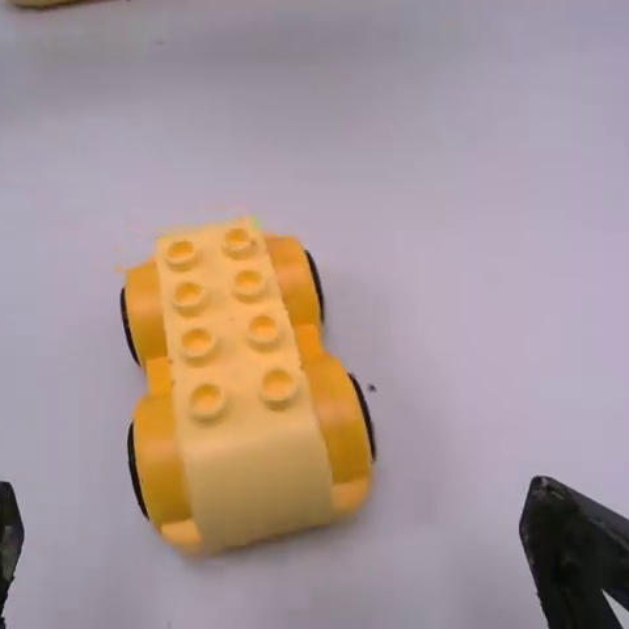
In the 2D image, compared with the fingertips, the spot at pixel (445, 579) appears lower.
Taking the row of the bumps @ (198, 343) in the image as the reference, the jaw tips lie below it.
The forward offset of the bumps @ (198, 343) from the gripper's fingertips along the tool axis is 4.2 centimetres.
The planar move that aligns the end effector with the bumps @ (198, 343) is 1.8 centimetres left and 1.2 centimetres up.
